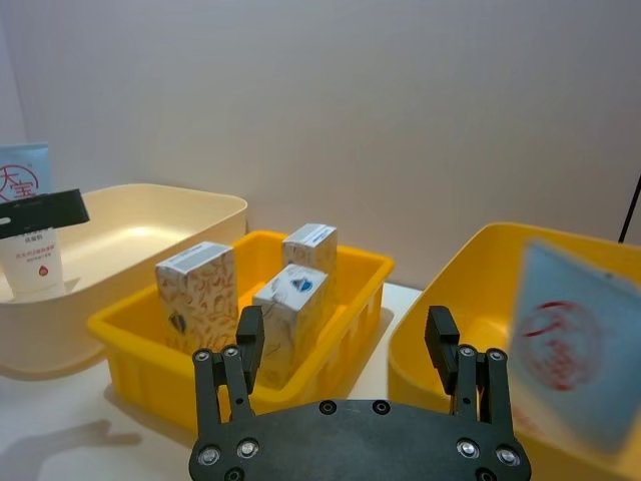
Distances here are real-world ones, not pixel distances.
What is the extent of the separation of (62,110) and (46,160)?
36.4cm

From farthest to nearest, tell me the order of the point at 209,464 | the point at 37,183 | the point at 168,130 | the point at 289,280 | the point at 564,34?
the point at 168,130 > the point at 37,183 > the point at 564,34 > the point at 289,280 > the point at 209,464

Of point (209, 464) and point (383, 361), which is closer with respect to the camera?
point (209, 464)

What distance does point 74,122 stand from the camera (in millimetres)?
693

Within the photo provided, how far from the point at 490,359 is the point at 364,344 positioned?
0.255 meters

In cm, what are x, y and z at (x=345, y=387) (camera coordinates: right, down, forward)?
(2.0, 13.0, 34.7)

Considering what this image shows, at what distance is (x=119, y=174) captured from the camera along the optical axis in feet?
2.259

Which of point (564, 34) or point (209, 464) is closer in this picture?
point (209, 464)

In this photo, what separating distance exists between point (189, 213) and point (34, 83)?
1.302ft

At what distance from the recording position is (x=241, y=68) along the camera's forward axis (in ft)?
1.701

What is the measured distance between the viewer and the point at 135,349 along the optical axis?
0.268m

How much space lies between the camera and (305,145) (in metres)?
0.518

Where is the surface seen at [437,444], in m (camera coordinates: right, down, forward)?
(0.032, 0.058, 0.110)

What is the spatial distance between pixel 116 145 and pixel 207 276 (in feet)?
1.529

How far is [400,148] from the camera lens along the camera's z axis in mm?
470

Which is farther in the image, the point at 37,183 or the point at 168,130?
the point at 168,130

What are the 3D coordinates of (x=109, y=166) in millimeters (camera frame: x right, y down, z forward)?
(-377, -130, 694)

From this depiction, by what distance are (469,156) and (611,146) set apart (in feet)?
0.435

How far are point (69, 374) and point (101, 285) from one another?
0.277ft

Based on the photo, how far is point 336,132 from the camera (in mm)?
495

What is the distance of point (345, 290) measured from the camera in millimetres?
451

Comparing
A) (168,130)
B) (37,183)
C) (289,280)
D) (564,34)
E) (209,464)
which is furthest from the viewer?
(168,130)

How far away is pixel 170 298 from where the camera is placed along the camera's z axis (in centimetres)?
32.0
